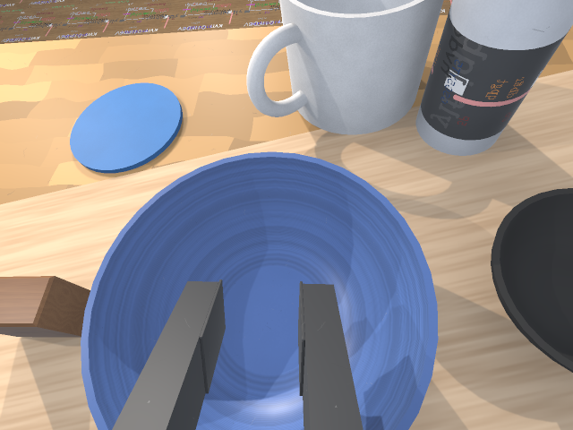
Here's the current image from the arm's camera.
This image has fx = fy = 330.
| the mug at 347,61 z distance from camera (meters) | 0.177 |
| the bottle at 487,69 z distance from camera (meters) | 0.155 |
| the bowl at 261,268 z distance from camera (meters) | 0.186 |
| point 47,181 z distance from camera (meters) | 0.243 |
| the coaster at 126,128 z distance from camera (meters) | 0.253 |
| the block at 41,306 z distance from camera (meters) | 0.155 |
